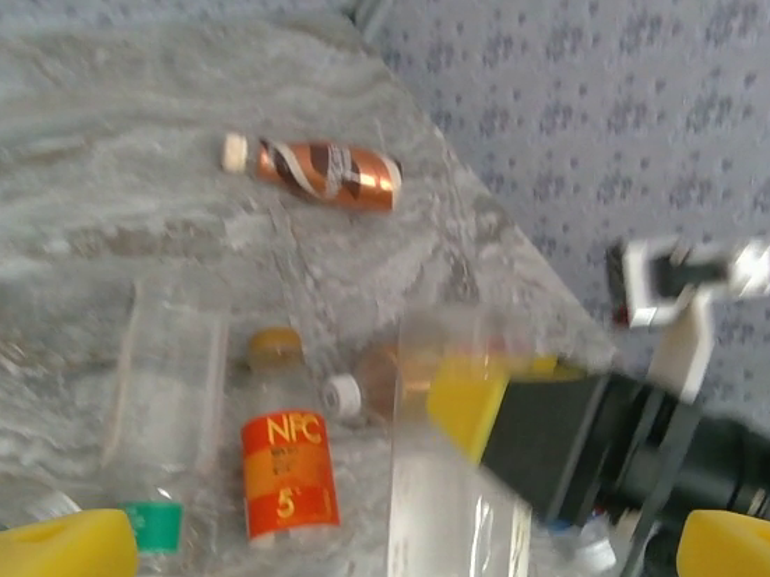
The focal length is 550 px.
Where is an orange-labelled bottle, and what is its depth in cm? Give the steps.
Location: (288, 474)
Edge pixels: (241, 439), (326, 433)
Size in pixels = √((326 − 241)² + (439 − 433)²) = 85 px
Actual size ≈ 5.5 cm
Distance from the camera = focal length × actual size ÷ size in pixels = 550 × 5.5 ÷ 85 = 35.6 cm
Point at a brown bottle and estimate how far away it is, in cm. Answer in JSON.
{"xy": [315, 165], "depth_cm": 49.4}
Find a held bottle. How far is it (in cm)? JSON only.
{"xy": [454, 559], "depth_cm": 24.9}
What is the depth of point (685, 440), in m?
0.202
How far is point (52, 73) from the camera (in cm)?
44.9
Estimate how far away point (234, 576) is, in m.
0.350
